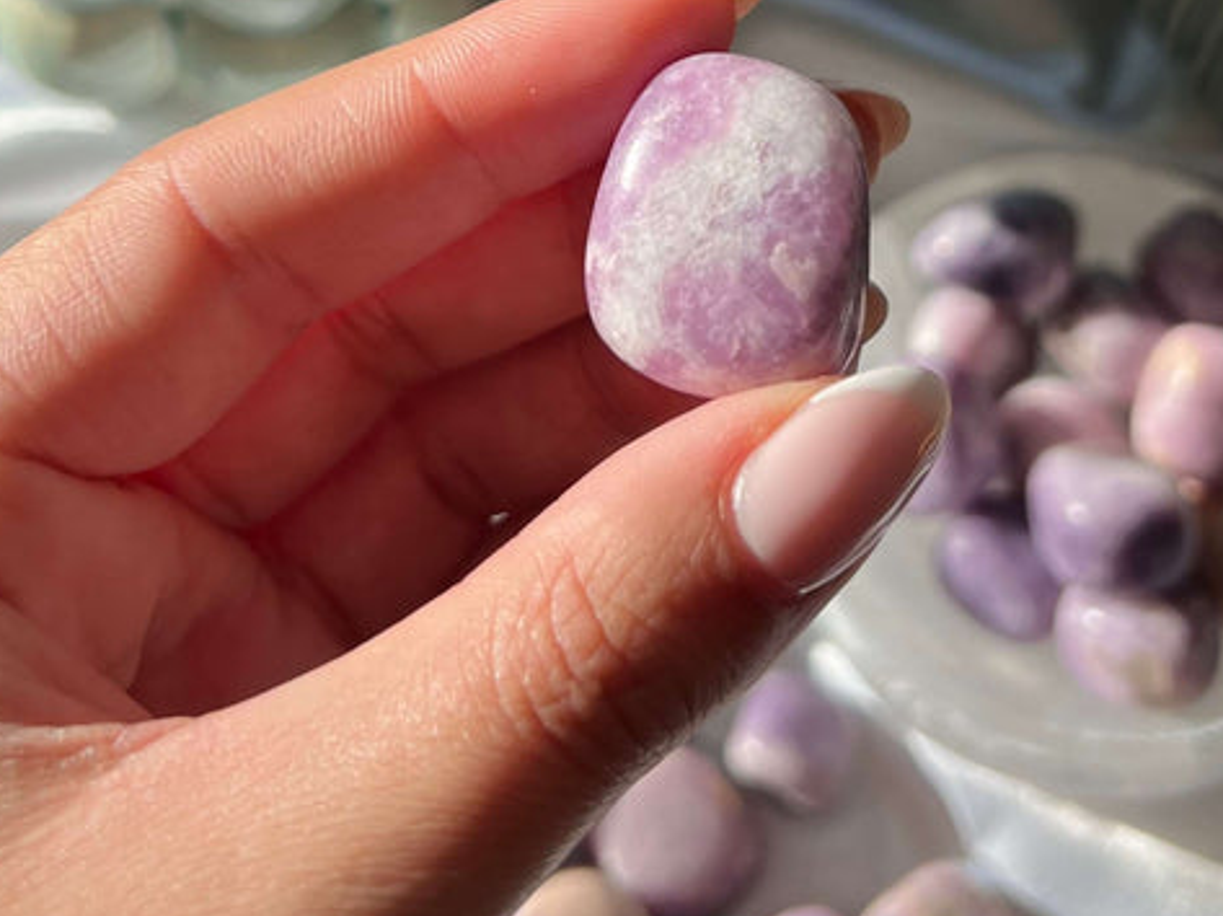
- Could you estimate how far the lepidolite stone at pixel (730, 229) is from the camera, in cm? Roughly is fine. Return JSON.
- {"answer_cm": 23}
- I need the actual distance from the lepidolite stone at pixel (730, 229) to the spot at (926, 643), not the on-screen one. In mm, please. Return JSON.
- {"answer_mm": 92}
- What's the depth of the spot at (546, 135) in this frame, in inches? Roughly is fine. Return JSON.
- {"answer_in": 10}
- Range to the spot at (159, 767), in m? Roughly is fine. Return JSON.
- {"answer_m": 0.23}
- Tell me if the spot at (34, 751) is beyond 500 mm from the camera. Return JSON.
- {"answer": false}
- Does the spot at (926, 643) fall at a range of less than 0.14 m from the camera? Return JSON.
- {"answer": false}
